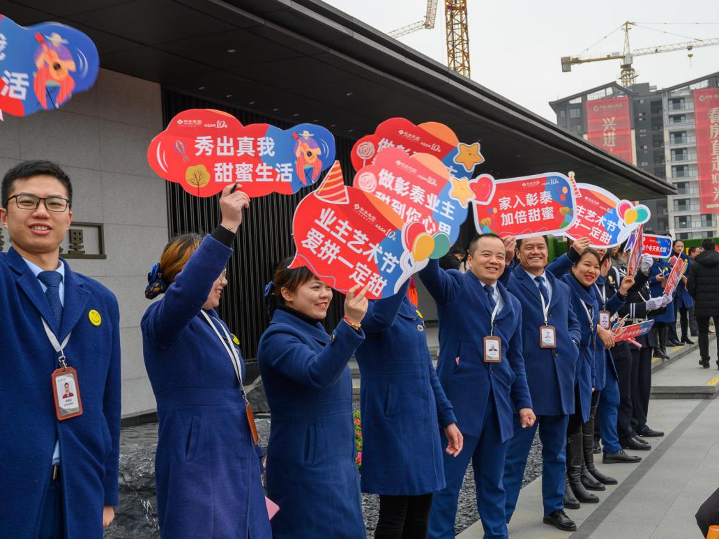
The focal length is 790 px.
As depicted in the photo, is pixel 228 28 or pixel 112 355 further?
pixel 228 28

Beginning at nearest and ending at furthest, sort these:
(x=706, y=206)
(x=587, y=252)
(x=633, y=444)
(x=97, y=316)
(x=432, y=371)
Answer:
(x=97, y=316), (x=432, y=371), (x=587, y=252), (x=633, y=444), (x=706, y=206)

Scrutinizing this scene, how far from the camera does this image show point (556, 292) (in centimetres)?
509

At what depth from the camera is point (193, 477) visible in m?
2.54

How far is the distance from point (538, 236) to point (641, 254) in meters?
2.12

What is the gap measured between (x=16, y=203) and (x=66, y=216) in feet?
0.45

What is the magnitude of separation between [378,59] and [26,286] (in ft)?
24.2

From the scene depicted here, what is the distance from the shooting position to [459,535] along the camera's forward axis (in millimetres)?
4869

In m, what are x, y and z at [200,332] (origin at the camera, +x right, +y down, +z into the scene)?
(-0.53, 0.21, 2.66)

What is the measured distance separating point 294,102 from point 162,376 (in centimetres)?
842

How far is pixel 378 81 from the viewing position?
382 inches

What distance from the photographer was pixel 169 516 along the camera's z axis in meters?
2.54

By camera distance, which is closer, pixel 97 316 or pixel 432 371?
pixel 97 316

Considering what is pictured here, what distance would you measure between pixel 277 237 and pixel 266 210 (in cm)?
47

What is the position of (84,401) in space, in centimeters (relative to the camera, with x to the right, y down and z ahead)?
(-76, 37, 221)

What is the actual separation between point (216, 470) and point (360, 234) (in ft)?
3.31

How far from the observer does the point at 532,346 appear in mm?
4974

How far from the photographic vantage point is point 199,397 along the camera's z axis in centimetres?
261

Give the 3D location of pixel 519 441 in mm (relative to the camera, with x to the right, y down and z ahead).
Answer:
(970, 1041, 4743)

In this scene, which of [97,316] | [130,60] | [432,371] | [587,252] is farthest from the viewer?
[130,60]

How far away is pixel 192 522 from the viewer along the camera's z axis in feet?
8.24

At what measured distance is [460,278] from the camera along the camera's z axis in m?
4.30
